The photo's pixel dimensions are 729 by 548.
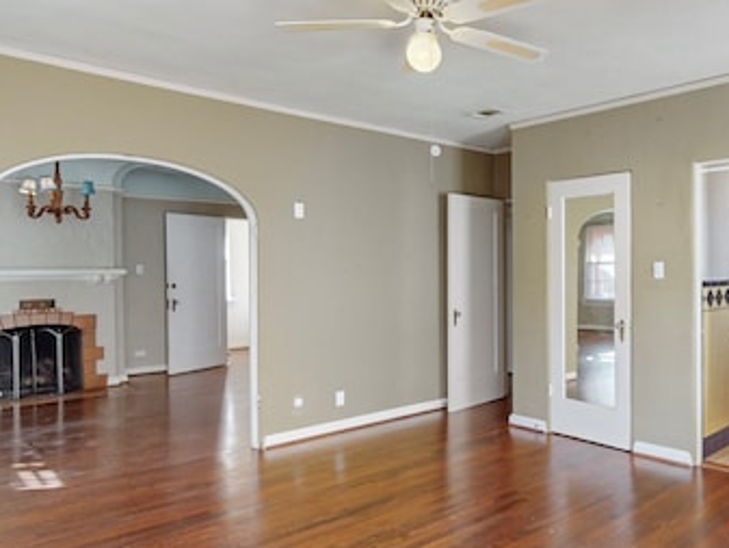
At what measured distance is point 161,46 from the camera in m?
3.74

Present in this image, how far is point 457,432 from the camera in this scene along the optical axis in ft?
17.2

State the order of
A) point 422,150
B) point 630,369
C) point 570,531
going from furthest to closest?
point 422,150 > point 630,369 > point 570,531

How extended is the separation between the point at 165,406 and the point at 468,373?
3.01 metres

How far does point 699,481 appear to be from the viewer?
392cm

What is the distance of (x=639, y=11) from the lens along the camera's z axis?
10.0ft

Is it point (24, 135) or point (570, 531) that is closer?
point (570, 531)

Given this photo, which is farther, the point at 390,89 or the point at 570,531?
the point at 390,89

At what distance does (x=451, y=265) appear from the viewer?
19.3 ft

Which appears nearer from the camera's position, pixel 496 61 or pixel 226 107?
pixel 496 61

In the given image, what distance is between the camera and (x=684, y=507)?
3506 mm

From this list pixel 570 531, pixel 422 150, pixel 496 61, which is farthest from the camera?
pixel 422 150

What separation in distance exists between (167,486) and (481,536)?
2.02 m

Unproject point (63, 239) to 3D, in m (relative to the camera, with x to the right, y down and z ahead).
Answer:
(-3.31, -0.39, 7.46)

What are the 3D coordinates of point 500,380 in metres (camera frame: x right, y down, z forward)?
(1.40, 1.07, 6.47)

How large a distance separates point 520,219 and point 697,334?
1.71 meters

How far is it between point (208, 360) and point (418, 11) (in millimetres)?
6985

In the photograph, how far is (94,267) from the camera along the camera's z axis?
764cm

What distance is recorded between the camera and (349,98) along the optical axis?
4.72 m

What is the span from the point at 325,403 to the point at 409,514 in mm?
1847

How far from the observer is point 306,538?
3.28 m

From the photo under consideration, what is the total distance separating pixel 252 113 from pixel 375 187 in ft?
4.17

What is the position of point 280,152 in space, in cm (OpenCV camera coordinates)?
(-63, -93, 502)
